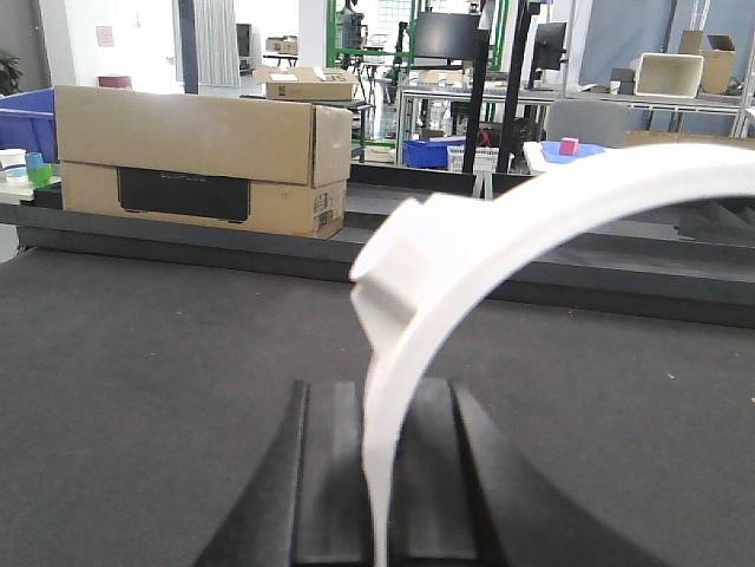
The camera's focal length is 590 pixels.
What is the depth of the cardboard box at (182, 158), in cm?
102.4
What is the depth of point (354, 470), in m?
0.08
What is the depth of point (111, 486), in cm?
55.7
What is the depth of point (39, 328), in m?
0.82
